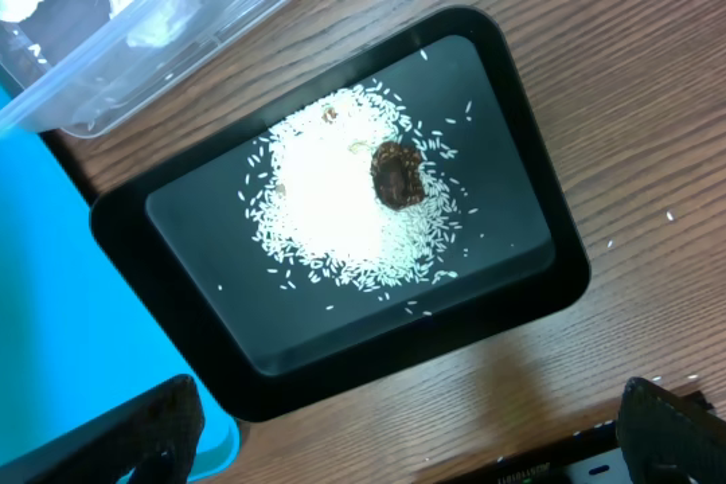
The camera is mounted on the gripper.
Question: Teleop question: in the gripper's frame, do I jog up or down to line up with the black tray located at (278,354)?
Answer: down

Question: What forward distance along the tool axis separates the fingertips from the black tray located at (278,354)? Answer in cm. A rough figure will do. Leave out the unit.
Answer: 20

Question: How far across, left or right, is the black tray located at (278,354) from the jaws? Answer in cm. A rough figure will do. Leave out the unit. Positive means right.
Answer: -10

